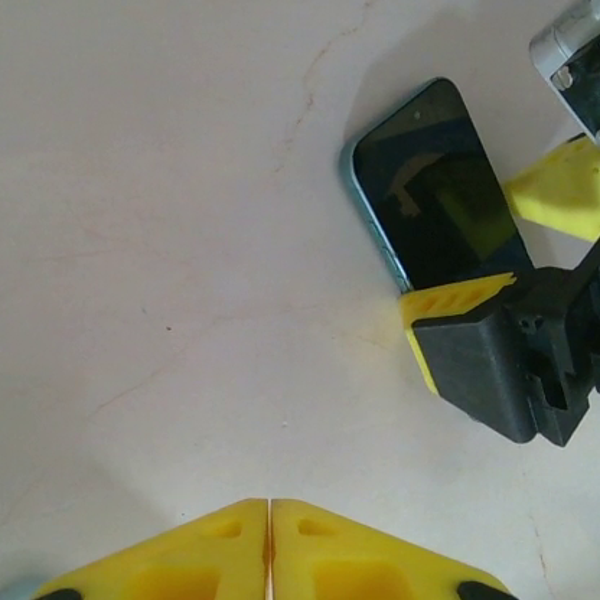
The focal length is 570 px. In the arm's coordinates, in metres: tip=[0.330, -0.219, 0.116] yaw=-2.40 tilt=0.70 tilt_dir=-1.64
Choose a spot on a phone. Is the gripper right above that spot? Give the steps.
Phone: at (418, 173)
Where the gripper would land: (104, 432)
Offset right in the image ≈ 0.125 m
Offset up in the image ≈ 0.094 m
Image right, in the arm's axes = (cos(yaw), sin(yaw)) = (cos(-2.40), sin(-2.40)) = (-0.737, -0.675)
Image up, in the arm's axes = (-sin(yaw), cos(yaw)) = (0.675, -0.737)
Move = offset right · image right + offset up · image up = 0.125 · (-0.737, -0.675) + 0.094 · (0.675, -0.737) = (-0.029, -0.154) m
New position = tip + move = (0.330, -0.219) + (-0.029, -0.154) = (0.301, -0.373) m
Length of the move = √((-0.029)² + (-0.154)²) = 0.157 m
Lined up (within 0.02 m)? 0.157 ≥ 0.02, so no
